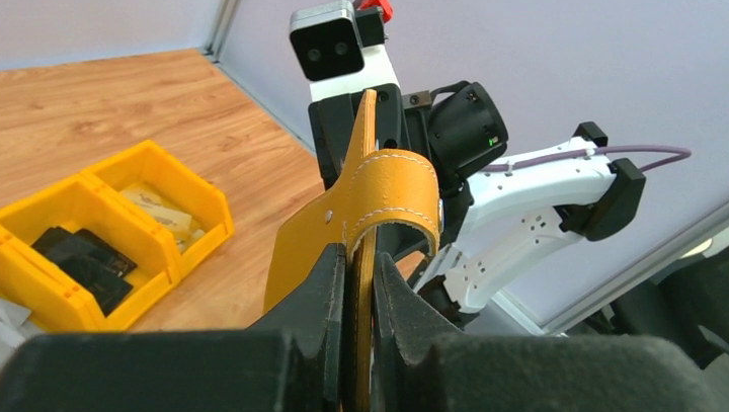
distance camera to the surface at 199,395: 1.3 in
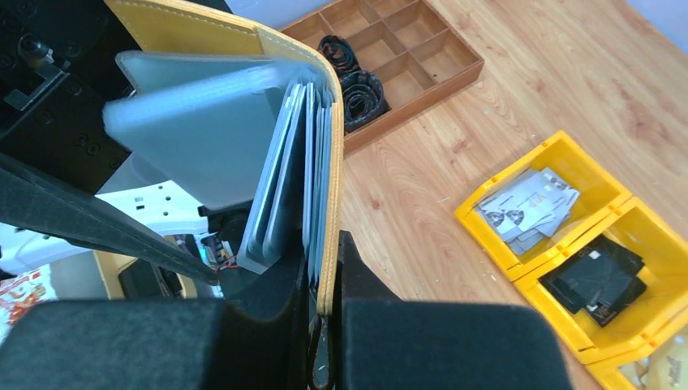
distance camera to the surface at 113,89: 5.8 in
